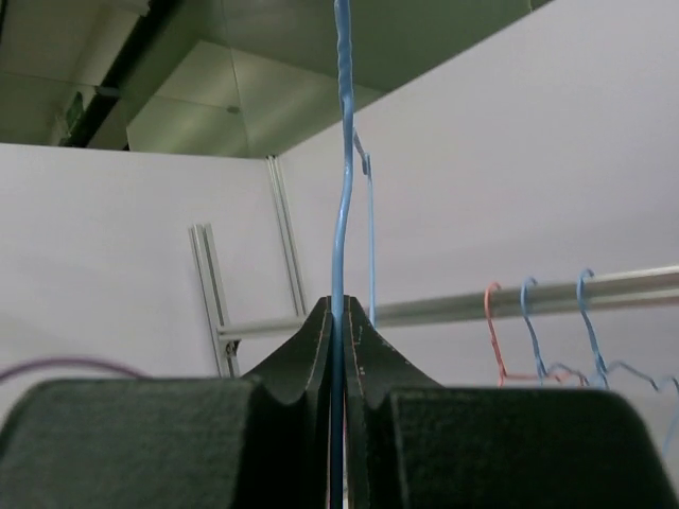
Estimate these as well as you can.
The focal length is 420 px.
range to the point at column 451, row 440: 0.03 metres
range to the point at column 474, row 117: 0.83 metres
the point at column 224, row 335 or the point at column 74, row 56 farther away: the point at column 74, row 56
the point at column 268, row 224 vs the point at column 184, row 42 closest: the point at column 268, row 224
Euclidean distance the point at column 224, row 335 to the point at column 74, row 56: 3.81 metres
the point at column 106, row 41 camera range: 3.38 metres
